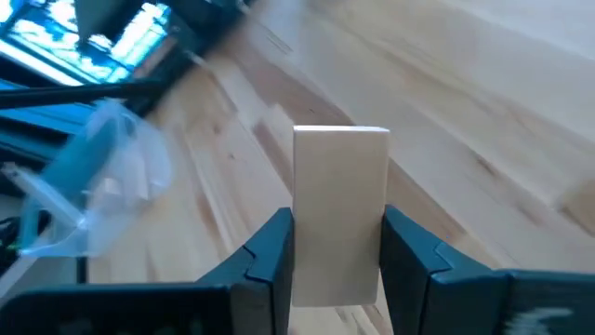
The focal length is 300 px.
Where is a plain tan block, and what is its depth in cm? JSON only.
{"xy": [341, 209], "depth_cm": 9.3}
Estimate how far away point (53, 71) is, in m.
2.678
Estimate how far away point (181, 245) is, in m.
0.339
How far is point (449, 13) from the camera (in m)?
0.271
